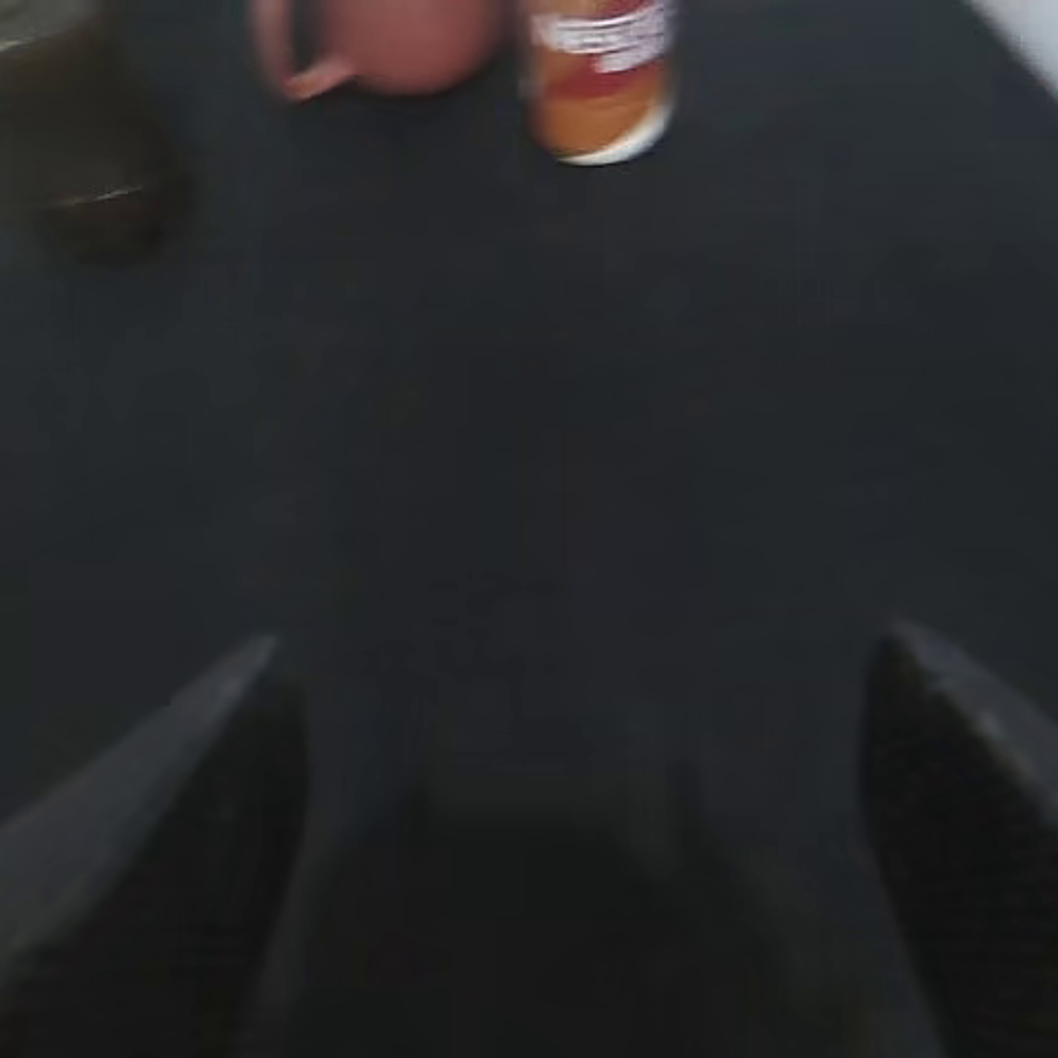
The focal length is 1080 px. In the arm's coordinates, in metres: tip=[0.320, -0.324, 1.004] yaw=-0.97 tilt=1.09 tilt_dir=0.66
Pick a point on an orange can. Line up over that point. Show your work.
Orange can: pixel (600, 76)
Where the gripper would land: (663, 1035)
Error right in the image ≈ -0.002 m
Error up in the image ≈ 0.309 m
Image right, in the arm's axes = (cos(yaw), sin(yaw)) = (cos(-0.97), sin(-0.97)) = (0.565, -0.825)
Image up, in the arm's axes = (-sin(yaw), cos(yaw)) = (0.825, 0.565)
Move = error right · image right + error up · image up = -0.002 · (0.565, -0.825) + 0.309 · (0.825, 0.565) = (0.254, 0.176) m
New position = tip + move = (0.320, -0.324) + (0.254, 0.176) = (0.574, -0.148) m
Length of the move = √(0.254² + 0.176²) = 0.309 m
Lined up before moving (within 0.02 m)? 0.309 ≥ 0.02, so no
